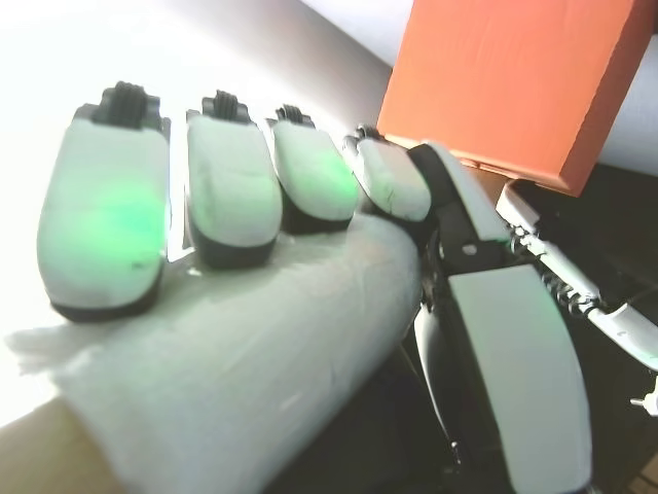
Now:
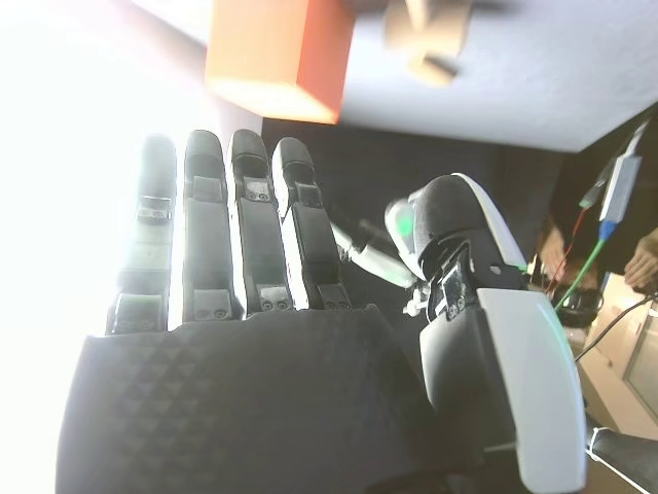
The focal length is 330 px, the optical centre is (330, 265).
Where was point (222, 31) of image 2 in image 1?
[409, 63]
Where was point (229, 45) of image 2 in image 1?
[419, 92]
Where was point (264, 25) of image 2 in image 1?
[507, 56]
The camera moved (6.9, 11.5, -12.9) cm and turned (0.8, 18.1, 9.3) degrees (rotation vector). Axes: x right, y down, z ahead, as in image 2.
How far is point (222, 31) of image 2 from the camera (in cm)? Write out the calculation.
Same point in image 1: (409, 63)
Lens distortion: too large to triangulate
Estimated depth ≈ 27.9 cm
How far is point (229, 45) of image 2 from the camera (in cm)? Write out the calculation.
Same point in image 1: (419, 92)
Lens distortion: too large to triangulate
Estimated depth ≈ 27.9 cm
